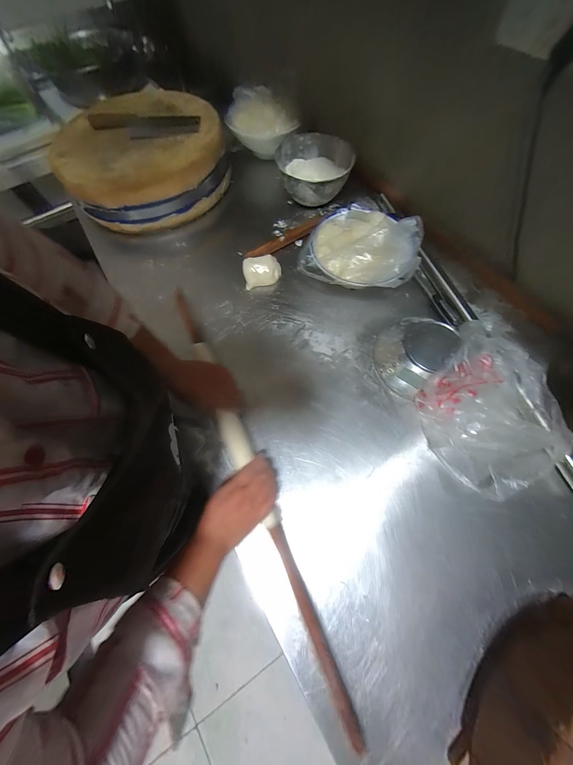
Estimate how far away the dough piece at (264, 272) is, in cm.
60.4
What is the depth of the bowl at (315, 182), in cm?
68.0
